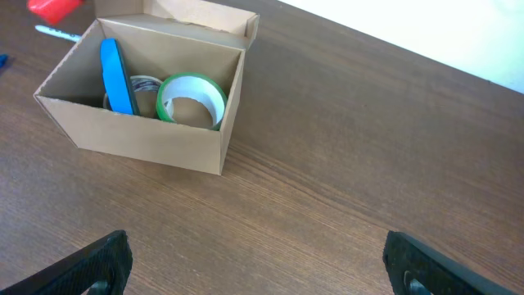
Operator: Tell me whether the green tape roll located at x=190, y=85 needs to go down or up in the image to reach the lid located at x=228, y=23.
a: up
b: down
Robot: a
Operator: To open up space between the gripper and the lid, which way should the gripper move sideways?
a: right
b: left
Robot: a
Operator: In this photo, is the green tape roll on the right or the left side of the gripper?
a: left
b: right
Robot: a
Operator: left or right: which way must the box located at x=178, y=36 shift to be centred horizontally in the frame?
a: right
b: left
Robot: a
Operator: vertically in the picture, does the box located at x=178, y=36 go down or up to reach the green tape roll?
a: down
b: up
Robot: a
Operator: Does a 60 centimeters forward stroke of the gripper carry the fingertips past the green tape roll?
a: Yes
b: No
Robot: a
